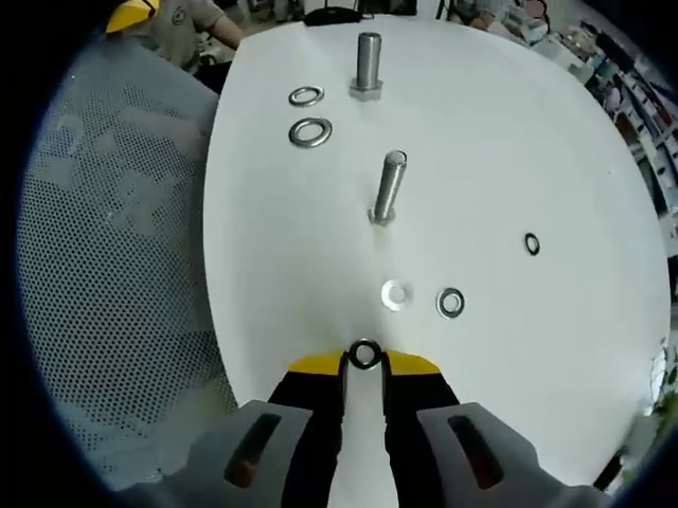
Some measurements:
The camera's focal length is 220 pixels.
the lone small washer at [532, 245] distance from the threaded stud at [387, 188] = 14.1 cm
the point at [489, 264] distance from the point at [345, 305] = 10.6 cm
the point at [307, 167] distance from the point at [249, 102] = 13.0 cm
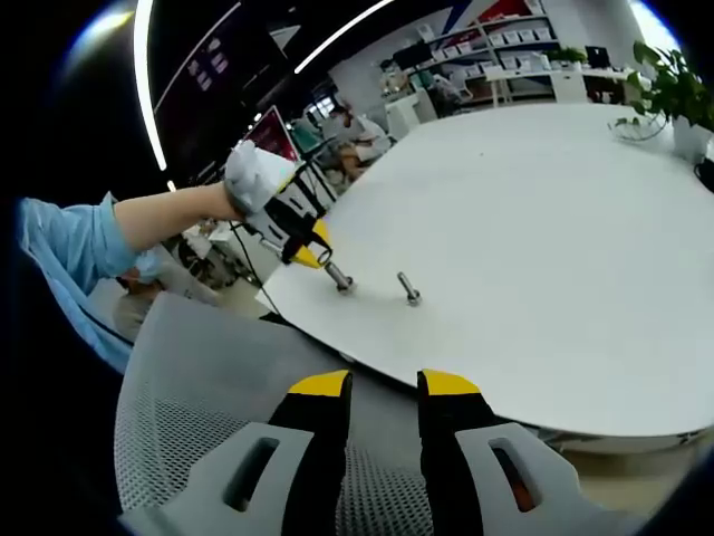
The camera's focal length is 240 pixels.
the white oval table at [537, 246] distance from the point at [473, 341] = 17.3 cm
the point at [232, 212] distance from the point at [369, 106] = 493.3 cm
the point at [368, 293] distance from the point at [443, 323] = 15.1 cm
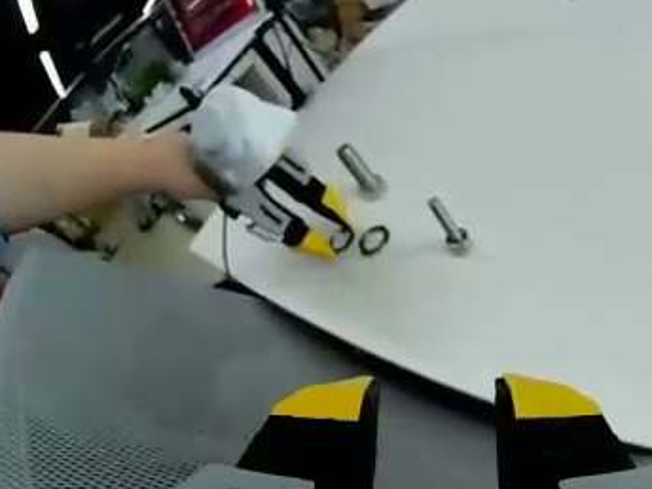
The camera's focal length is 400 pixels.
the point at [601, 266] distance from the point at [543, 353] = 7.6 cm
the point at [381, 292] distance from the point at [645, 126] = 28.8 cm
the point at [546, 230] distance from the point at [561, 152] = 9.0 cm
